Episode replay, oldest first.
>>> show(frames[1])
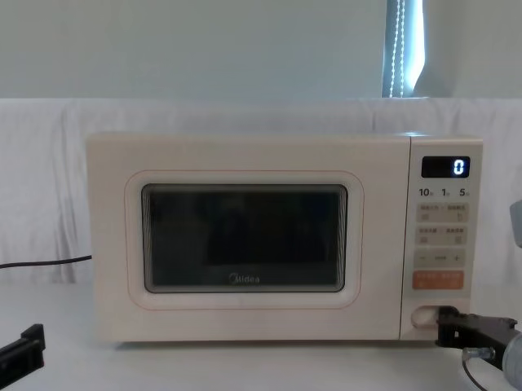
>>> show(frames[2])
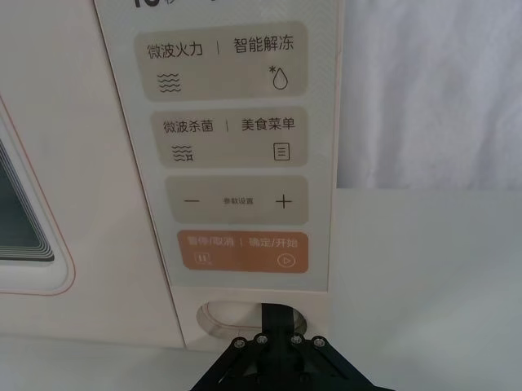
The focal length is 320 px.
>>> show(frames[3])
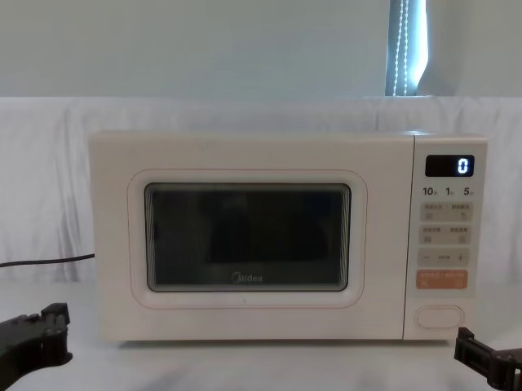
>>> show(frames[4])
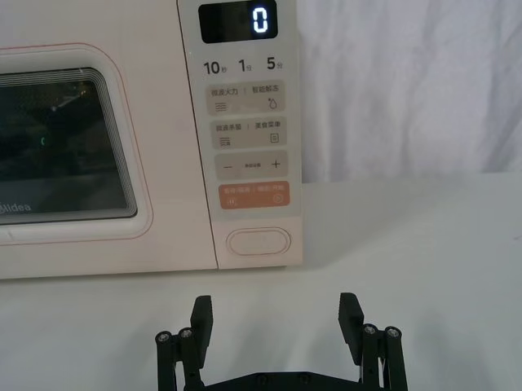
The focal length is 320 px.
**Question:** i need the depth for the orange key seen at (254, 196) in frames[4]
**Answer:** 27.3 cm

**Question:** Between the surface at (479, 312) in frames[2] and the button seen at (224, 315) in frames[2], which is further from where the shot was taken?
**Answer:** The surface at (479, 312) in frames[2]

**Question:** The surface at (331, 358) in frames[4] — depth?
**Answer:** 22.9 cm

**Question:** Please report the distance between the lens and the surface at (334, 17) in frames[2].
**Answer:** 9.7 cm

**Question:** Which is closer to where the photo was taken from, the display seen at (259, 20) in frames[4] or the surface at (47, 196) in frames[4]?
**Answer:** The display seen at (259, 20) in frames[4]

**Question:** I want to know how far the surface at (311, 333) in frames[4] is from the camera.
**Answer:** 24.9 cm

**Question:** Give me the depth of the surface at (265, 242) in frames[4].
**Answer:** 29.2 cm

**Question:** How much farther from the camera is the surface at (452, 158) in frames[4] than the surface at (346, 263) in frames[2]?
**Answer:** 30.4 cm

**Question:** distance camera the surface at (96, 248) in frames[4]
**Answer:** 29.9 cm

